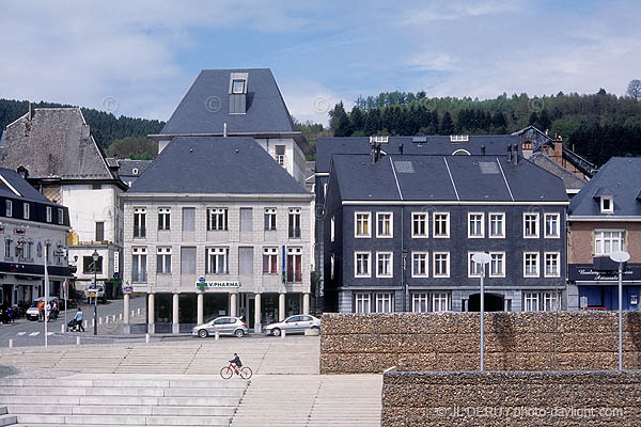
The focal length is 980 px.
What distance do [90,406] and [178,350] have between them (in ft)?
35.6

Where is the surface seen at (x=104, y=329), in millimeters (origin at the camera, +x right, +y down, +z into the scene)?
(-13382, 7170, 60594)

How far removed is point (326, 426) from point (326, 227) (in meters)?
36.1

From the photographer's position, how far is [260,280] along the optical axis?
5975 cm

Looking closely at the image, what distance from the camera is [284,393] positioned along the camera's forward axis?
126 ft

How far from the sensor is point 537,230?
60.6m

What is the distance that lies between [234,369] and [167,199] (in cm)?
2135

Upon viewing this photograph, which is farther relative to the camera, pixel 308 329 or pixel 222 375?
pixel 308 329

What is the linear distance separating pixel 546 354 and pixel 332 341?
9.80 meters

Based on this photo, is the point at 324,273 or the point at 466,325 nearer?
the point at 466,325

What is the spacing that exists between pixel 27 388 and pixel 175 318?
826 inches

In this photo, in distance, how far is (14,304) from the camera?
74.4 m

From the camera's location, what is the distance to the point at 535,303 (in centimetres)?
6016

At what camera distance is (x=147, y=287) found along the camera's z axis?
59.3 meters

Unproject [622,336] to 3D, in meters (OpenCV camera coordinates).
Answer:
(13.77, 5.63, 44.69)

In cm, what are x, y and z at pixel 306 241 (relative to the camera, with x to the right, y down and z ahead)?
(-88, 174, 6009)

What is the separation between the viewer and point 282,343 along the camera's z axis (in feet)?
161

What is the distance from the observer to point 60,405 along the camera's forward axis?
123 feet

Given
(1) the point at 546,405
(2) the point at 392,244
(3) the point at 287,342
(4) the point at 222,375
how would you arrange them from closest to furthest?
(1) the point at 546,405 → (4) the point at 222,375 → (3) the point at 287,342 → (2) the point at 392,244

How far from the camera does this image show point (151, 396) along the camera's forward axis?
3750 centimetres

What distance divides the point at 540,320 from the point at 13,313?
37107 millimetres

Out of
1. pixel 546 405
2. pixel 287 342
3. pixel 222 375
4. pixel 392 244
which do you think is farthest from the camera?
pixel 392 244
